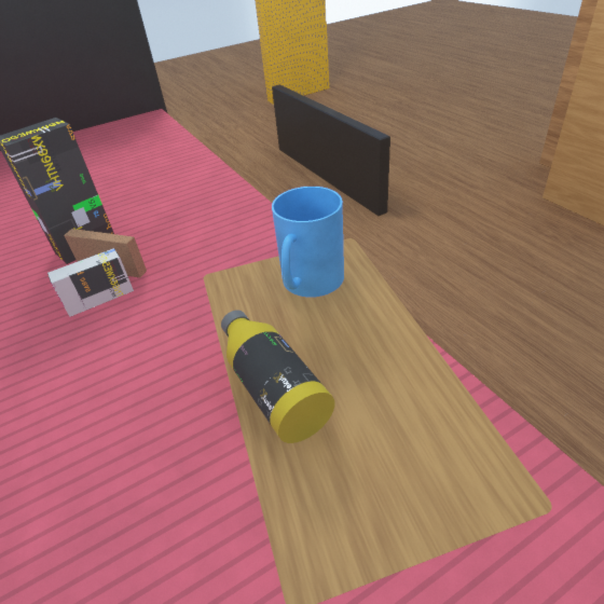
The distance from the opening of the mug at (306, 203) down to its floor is 10.5 centimeters.
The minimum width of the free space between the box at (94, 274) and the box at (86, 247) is 1.1 centimeters.
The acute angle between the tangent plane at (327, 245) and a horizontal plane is 90 deg.
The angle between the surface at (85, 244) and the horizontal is 89 deg.
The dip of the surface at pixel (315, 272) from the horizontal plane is 89 deg.
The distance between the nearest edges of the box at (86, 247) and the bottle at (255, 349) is 19.6 centimeters.
